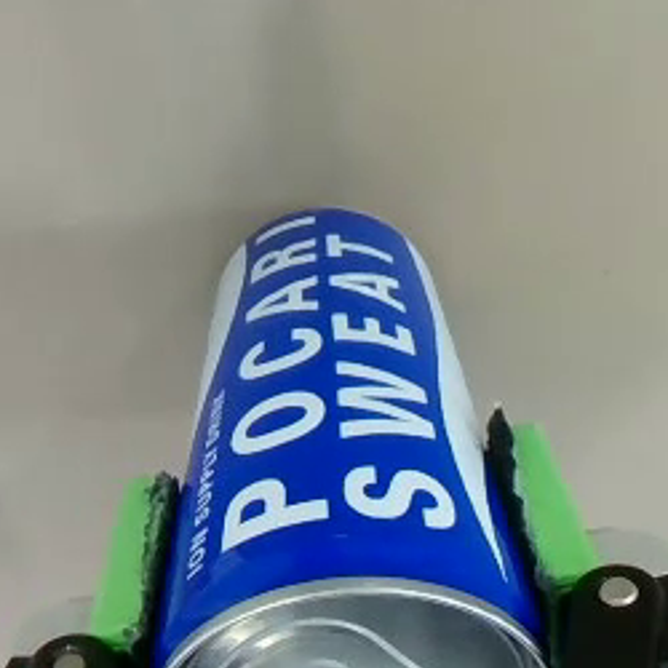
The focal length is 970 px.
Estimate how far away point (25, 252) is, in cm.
23.3
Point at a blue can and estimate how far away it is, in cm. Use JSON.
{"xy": [340, 466], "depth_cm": 12.1}
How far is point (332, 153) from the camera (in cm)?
22.1
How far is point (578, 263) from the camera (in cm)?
22.9
